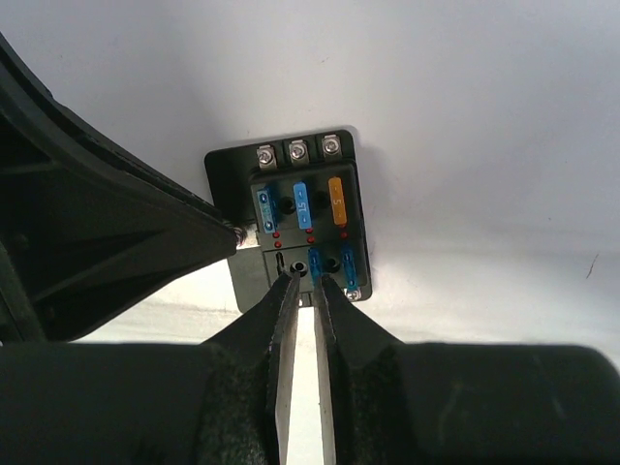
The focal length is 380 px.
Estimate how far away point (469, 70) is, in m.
0.16
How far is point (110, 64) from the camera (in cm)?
17.3
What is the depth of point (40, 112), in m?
0.10
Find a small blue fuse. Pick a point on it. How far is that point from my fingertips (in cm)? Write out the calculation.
Where the fingertips would meet: pixel (298, 281), depth ≈ 14.9 cm
Small blue fuse: pixel (302, 203), depth ≈ 16.1 cm
Forward = object depth − fingertip depth = 16.1 − 14.9 = 1.2 cm
Right of the fingertips ≈ 0.1 cm
Down from the fingertips ≈ -3.1 cm
Distance = √(forward² + right² + down²) = √(1.2² + 0.1² + (-3.1)²) = 3.3 cm
